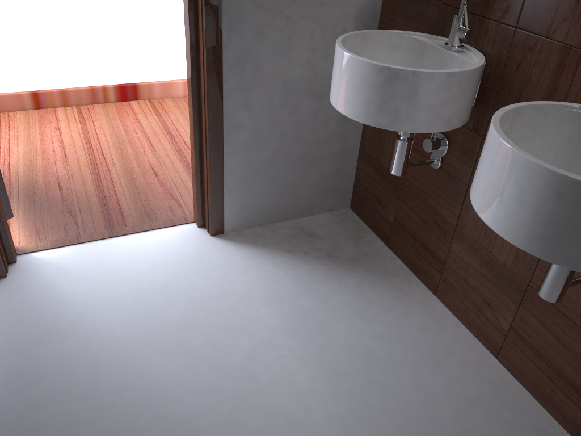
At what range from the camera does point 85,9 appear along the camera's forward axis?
2.85 meters

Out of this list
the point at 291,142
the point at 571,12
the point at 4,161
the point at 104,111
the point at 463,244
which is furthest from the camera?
the point at 104,111

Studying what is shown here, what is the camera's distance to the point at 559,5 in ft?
3.96

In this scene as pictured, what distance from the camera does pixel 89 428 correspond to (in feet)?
4.37

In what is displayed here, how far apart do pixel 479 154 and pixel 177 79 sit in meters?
2.30

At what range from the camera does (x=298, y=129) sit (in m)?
1.98

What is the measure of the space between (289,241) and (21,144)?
62.0 inches

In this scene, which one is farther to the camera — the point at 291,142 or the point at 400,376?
the point at 291,142

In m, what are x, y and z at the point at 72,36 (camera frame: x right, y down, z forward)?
(-1.25, -1.05, 2.90)

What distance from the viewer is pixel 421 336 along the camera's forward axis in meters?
1.68

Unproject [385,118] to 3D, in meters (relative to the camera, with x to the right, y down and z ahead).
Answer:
(0.25, -0.26, 1.33)

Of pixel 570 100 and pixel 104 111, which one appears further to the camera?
pixel 104 111

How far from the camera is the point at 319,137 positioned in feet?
6.68

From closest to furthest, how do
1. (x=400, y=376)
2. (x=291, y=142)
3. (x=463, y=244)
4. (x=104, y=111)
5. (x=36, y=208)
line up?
(x=400, y=376)
(x=463, y=244)
(x=291, y=142)
(x=36, y=208)
(x=104, y=111)

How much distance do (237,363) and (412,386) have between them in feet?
1.75

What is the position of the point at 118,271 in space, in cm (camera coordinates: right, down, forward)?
(-64, 20, 186)

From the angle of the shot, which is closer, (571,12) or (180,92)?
(571,12)

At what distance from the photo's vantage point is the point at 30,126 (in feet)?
9.21

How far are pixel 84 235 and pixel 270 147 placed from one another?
827 mm

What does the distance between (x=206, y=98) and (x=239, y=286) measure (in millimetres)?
677

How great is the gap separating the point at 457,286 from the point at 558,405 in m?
0.46

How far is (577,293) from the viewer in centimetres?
130

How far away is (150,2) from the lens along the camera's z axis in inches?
117
